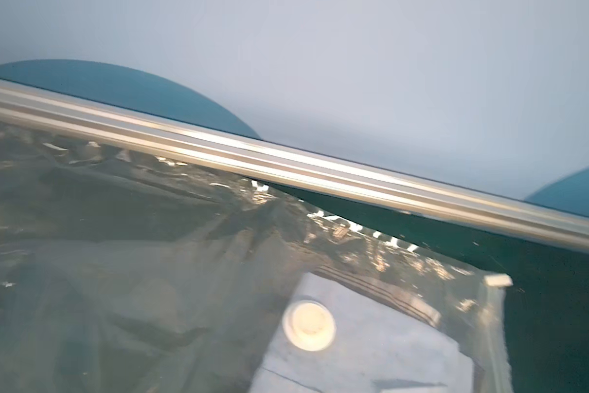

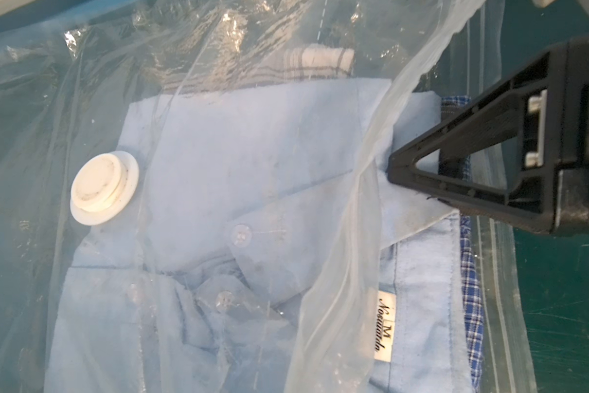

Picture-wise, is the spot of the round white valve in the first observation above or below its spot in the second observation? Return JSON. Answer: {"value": "below"}
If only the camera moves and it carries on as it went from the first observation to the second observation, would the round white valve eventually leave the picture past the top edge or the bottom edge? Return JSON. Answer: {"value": "the top edge"}
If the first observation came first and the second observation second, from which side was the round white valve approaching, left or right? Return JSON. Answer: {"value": "right"}
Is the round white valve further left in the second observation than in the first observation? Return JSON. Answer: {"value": "yes"}
